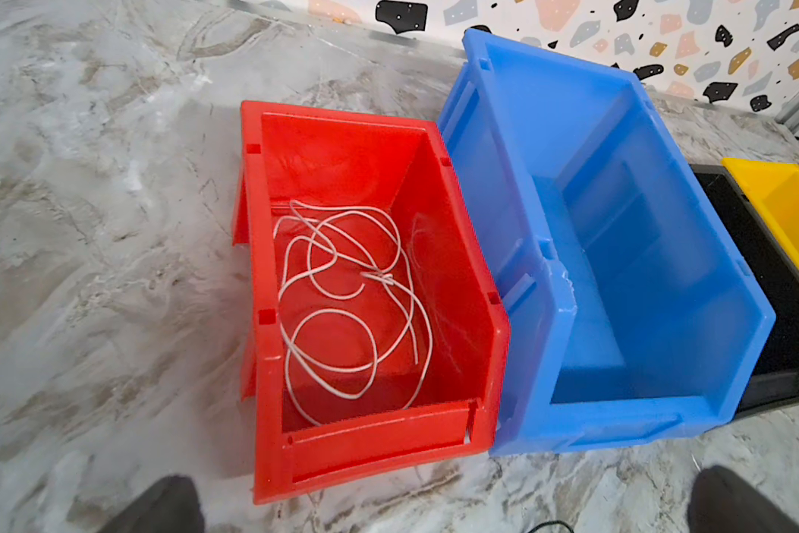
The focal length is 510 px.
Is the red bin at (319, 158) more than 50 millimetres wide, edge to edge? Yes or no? yes
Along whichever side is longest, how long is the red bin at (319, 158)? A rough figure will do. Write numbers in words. one hundred eighty millimetres
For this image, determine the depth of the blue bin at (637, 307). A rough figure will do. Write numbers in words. three hundred sixty-six millimetres
